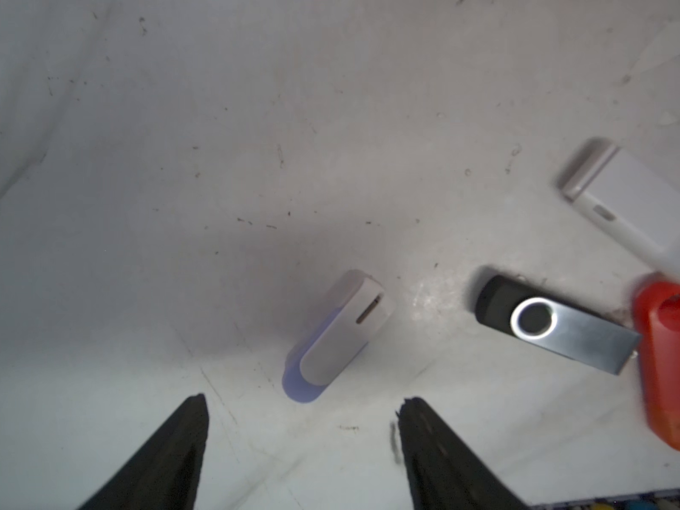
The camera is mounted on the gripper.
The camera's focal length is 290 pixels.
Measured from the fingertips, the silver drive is 4.0 inches away.
